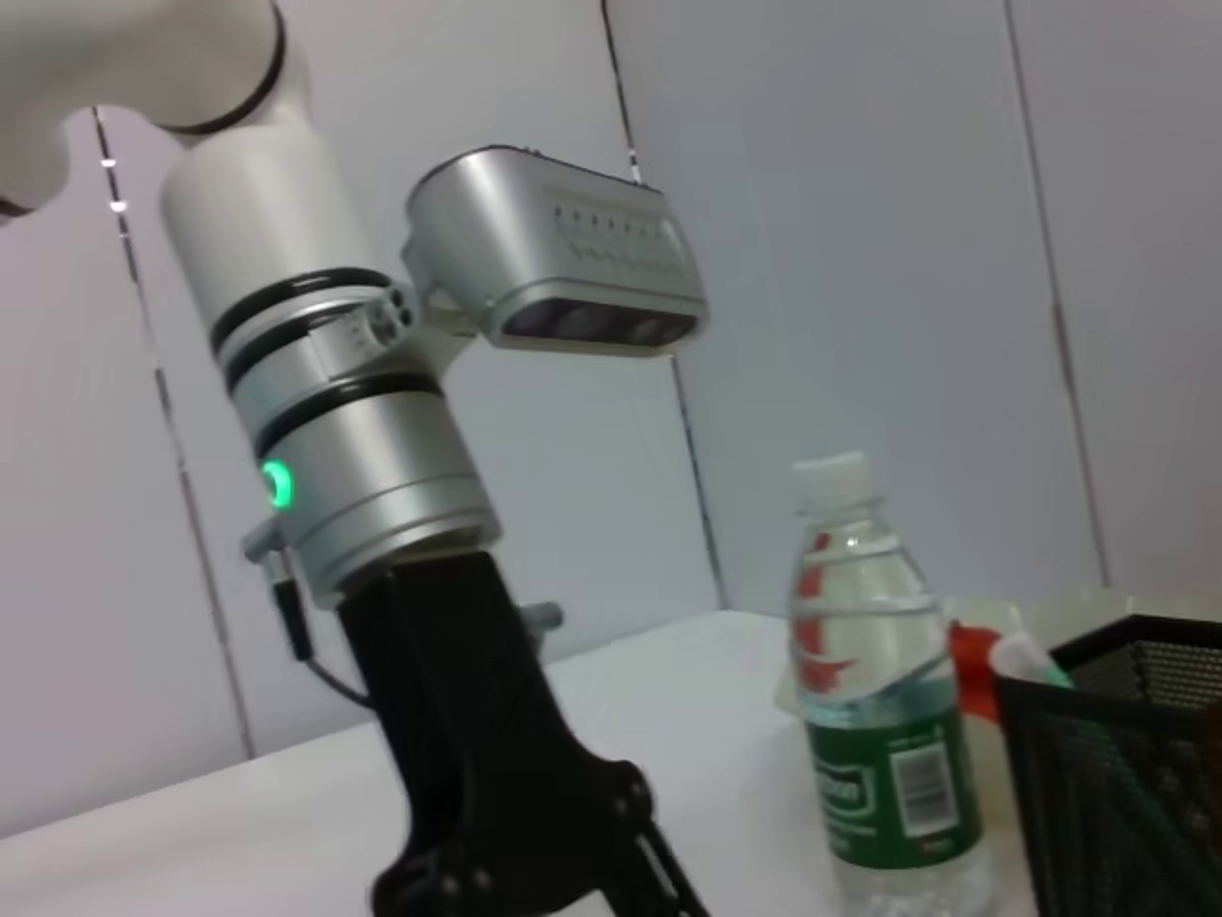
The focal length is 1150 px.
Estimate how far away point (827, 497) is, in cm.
42.7
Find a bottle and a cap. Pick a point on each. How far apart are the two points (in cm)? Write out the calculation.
Bottle: at (867, 625), depth ≈ 42.0 cm
Cap: at (833, 486), depth ≈ 42.5 cm
Difference across the image ≈ 5.2 cm
Depth difference = 42.5 - 42.0 = 0.5 cm
Total distance = √(difference across the image² + depth difference²) = √(5.2² + 0.5²) = 5.2 cm
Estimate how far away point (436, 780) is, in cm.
33.2
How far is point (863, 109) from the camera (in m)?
0.737
